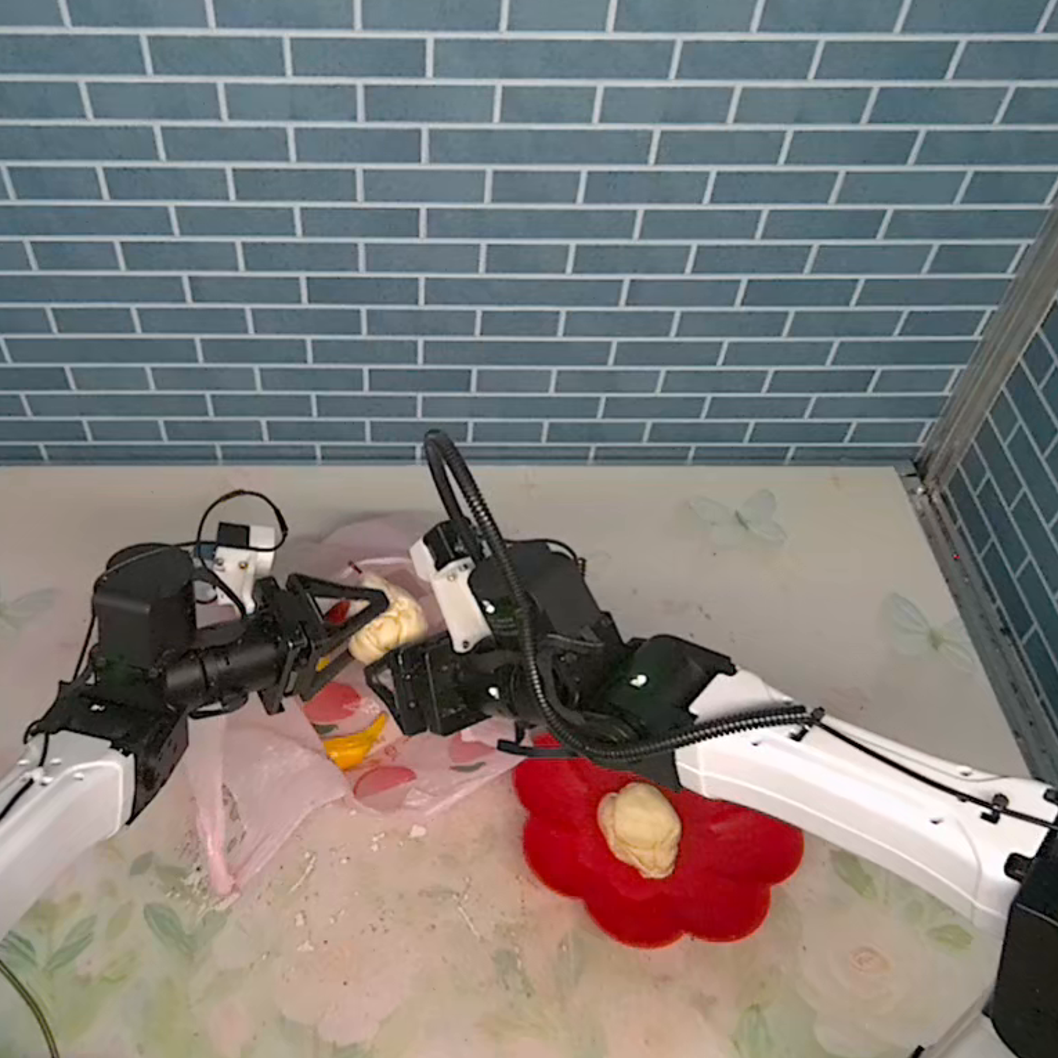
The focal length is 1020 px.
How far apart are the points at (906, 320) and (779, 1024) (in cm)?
74.2
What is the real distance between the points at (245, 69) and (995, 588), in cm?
98.0
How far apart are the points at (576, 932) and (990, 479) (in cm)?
73.4
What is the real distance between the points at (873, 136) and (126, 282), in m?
0.751
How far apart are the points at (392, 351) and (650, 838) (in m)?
0.589
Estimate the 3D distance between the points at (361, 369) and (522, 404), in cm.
19.3
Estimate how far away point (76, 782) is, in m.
0.582
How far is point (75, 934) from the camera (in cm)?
87.9
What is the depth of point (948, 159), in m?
0.971
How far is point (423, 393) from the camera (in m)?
1.191
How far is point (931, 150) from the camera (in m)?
0.967
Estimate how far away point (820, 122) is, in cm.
94.2
